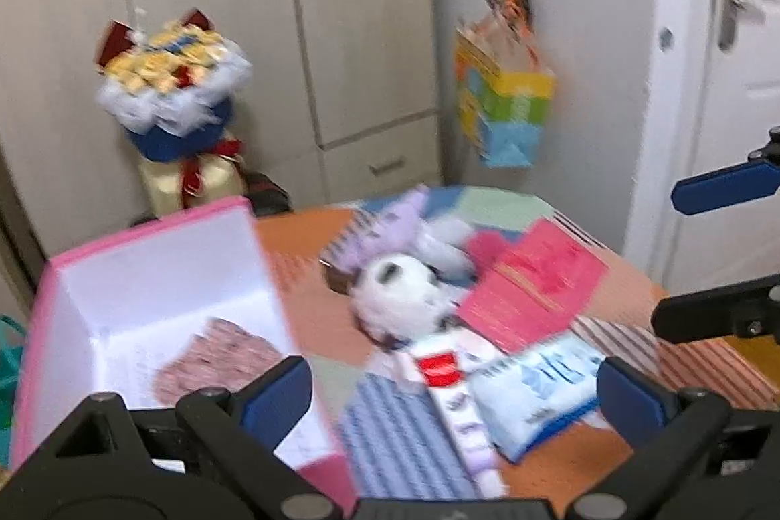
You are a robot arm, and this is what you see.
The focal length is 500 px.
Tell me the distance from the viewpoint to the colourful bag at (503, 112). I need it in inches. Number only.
35.1
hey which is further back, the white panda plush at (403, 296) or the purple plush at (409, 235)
purple plush
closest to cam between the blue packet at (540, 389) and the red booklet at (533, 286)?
blue packet
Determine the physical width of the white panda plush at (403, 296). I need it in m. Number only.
0.079
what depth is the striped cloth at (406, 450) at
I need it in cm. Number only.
34.6
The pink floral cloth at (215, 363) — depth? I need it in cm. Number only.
35.8
